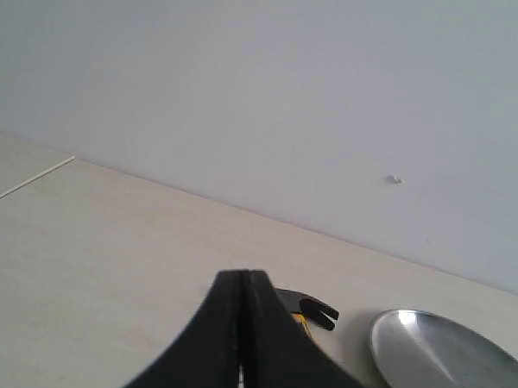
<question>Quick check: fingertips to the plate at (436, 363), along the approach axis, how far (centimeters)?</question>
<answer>Estimated 26.8 centimeters.</answer>
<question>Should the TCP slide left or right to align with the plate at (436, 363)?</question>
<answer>right</answer>
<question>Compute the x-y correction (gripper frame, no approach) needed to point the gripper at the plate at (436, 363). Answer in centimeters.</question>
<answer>It's 21.1 centimeters right and 27.0 centimeters down in the gripper's frame.</answer>
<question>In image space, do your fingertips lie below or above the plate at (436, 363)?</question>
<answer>In the photo, the fingertips are above the plate at (436, 363).</answer>
